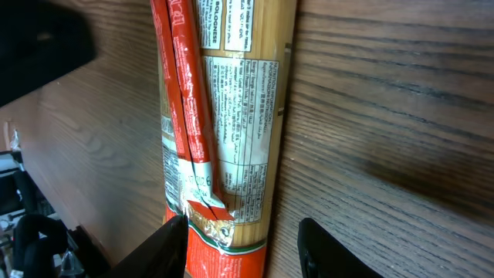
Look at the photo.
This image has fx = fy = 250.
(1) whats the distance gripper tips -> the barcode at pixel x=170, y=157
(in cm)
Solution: My estimate: 8.1 cm.
